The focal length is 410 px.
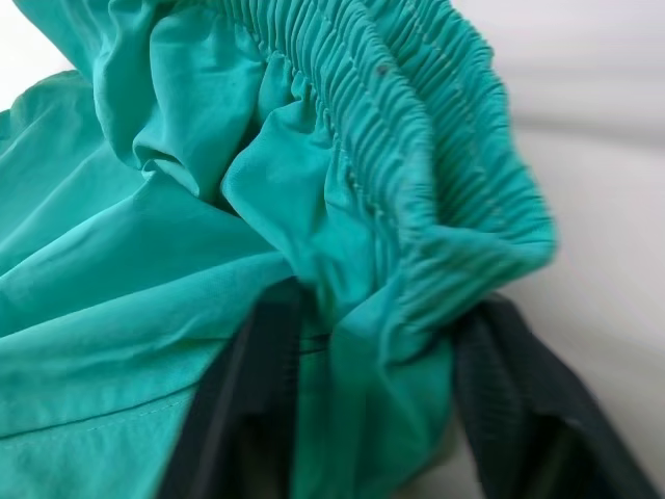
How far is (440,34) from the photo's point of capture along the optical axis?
0.083 m

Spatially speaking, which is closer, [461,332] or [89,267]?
[461,332]

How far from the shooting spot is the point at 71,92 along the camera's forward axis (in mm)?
163

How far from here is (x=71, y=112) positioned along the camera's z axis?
160 mm

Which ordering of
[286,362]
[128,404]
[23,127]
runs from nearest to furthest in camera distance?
1. [286,362]
2. [128,404]
3. [23,127]

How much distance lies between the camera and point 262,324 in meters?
0.070

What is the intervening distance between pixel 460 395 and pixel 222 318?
0.172 ft

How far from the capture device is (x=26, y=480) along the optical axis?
0.309 ft

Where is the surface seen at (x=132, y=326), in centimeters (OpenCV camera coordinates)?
(-4.4, 1.8, 9.3)

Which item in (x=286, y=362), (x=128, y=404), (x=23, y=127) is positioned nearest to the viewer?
(x=286, y=362)

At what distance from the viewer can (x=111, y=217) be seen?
0.103 m

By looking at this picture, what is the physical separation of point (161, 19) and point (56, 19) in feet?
0.180

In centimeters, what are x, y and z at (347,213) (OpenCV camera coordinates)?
(0.4, -0.8, 8.9)

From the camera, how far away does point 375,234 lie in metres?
0.083

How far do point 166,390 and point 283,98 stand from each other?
0.078m

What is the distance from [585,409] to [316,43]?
91 millimetres

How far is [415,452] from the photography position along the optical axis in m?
0.074

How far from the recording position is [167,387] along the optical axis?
0.091 meters

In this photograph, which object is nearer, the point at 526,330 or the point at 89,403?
the point at 526,330

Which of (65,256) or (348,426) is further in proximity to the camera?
(65,256)

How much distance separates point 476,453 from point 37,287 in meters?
0.108

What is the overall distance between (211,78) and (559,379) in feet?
0.355

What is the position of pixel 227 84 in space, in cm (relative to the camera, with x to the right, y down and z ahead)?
(-2.7, -4.5, 11.2)
